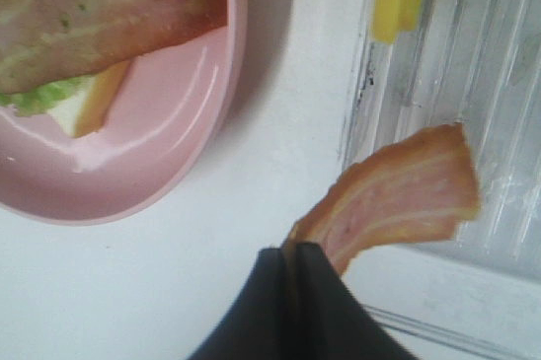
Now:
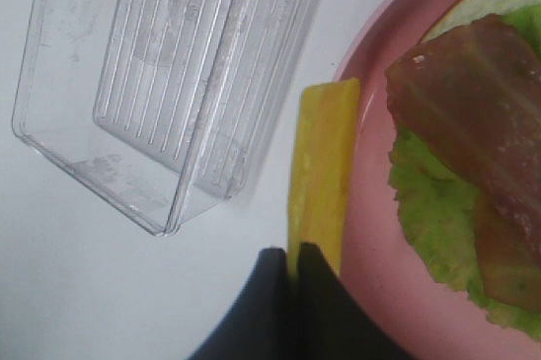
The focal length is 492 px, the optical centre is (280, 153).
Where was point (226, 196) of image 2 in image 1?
out of view
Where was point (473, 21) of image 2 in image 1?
out of view
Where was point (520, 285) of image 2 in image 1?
[11, 76]
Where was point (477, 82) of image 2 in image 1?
out of view
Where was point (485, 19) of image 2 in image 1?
out of view
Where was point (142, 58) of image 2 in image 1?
out of view
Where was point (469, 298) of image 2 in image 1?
out of view
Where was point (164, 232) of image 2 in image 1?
out of view
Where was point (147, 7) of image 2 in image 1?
out of view
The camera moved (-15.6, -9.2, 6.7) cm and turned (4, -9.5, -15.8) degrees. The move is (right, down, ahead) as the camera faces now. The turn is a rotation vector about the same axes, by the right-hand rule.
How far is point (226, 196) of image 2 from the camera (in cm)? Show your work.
Same point in image 1: out of view, so can't triangulate
Depth ≈ 27.8 cm
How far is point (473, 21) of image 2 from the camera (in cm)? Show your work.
Same point in image 1: out of view, so can't triangulate
Depth ≈ 17.7 cm
